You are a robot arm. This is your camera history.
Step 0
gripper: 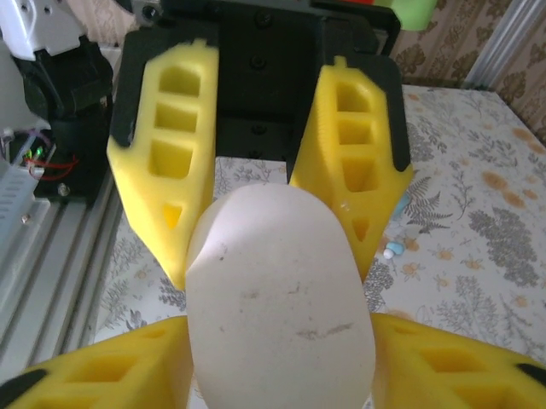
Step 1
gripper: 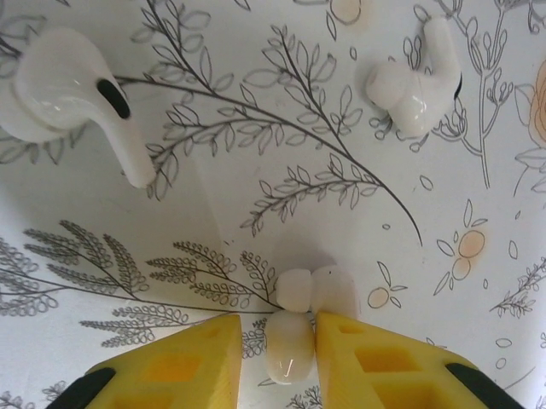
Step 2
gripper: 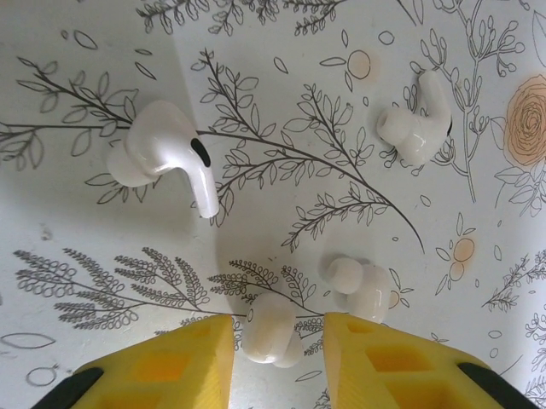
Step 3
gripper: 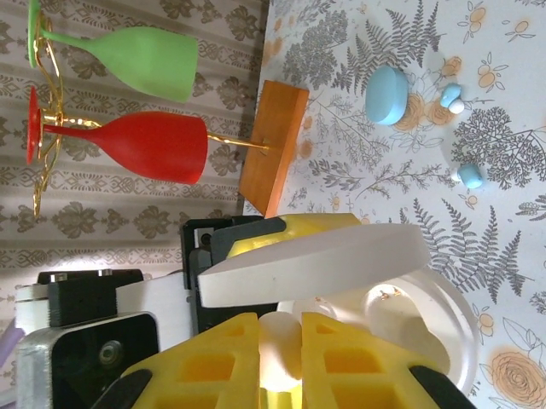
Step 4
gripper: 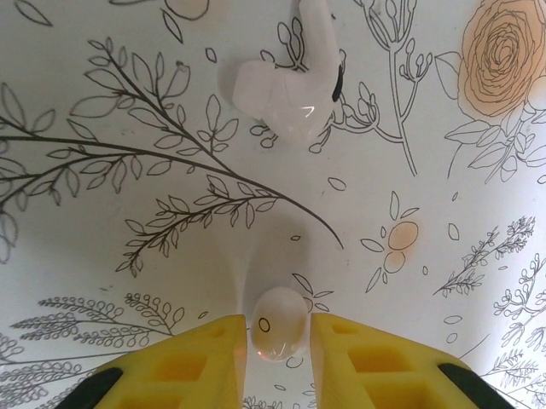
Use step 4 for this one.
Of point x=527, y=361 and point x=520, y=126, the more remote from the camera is point x=527, y=361.
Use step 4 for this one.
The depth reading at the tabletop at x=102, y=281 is 3.2in.
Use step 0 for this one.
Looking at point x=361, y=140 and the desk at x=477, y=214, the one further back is the desk at x=477, y=214.
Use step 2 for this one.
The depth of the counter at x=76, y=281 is 3.4in.
